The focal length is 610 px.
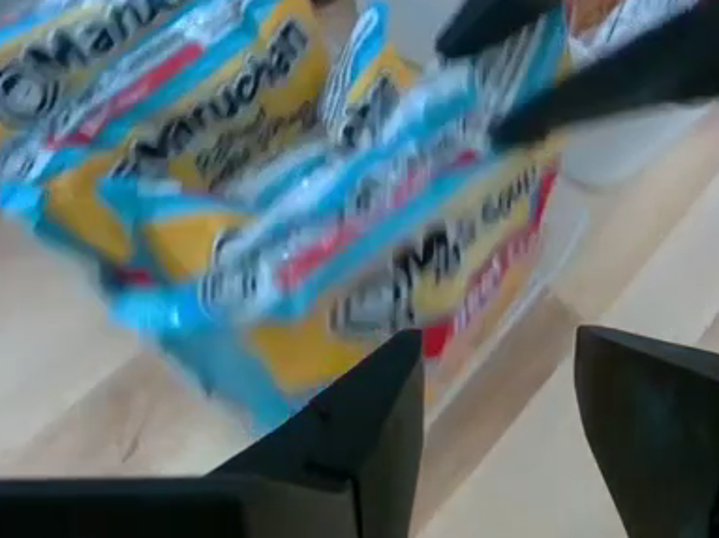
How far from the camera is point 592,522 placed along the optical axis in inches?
9.74

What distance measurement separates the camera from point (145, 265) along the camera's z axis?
189mm

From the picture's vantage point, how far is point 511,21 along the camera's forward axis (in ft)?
0.47

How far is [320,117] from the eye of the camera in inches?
8.77

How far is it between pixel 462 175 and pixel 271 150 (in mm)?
100

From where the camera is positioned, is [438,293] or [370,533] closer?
[370,533]

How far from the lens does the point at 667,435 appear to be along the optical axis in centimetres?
6.9

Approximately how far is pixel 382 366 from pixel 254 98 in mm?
149

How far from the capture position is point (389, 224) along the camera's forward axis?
145 millimetres

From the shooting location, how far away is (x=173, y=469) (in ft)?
0.81

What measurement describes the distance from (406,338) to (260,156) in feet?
0.46

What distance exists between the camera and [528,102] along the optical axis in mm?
140

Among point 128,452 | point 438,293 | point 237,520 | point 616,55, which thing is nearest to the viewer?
point 237,520

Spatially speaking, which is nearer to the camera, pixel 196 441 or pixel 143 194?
pixel 143 194

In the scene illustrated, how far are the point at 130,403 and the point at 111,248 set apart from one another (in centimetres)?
8.8

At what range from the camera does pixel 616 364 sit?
8.5 cm

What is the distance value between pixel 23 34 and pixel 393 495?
0.592 ft

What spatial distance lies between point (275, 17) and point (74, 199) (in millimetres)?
87

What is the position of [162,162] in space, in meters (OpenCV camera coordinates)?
(-0.061, -0.034, 0.201)

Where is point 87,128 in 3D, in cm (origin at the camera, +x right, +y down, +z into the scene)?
(-7.8, -4.1, 18.7)

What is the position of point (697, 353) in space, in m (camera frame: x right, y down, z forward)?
(0.048, 0.012, 0.080)

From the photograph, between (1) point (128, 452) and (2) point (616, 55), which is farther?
(1) point (128, 452)

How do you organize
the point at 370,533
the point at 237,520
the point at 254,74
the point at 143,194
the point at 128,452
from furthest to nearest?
the point at 128,452 → the point at 254,74 → the point at 143,194 → the point at 370,533 → the point at 237,520
